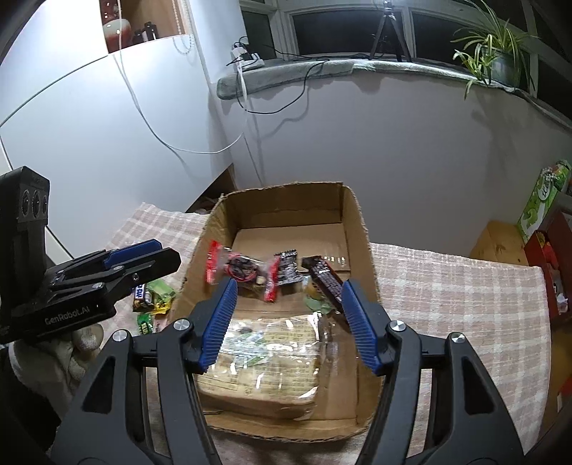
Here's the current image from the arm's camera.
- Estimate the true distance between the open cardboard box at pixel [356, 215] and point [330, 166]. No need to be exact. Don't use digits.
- Forty-seven centimetres
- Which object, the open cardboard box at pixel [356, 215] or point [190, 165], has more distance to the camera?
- Point [190, 165]
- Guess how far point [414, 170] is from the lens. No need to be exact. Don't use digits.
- Fifty-five centimetres
